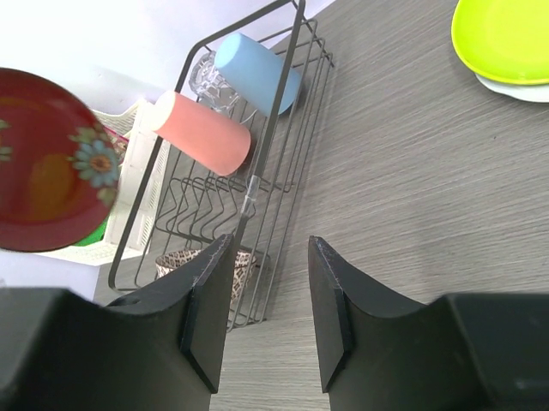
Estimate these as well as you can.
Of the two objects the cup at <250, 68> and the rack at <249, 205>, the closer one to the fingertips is the rack.
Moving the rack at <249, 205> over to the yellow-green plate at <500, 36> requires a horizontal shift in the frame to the right.
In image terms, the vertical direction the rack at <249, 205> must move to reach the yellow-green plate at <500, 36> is up.
